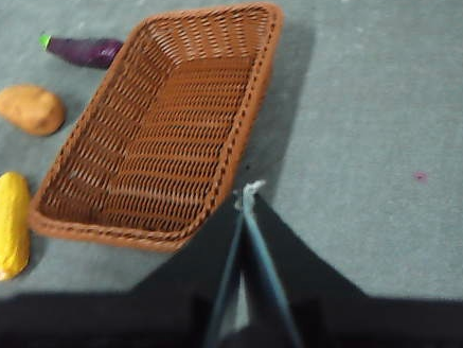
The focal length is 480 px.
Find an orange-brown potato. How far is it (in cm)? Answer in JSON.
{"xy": [33, 108], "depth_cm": 55.9}
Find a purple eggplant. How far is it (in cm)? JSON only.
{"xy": [79, 52], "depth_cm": 63.7}
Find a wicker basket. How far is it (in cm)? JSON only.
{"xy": [146, 163], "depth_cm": 49.6}
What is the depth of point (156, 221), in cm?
44.9
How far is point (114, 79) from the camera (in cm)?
52.4
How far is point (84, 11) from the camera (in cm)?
76.1
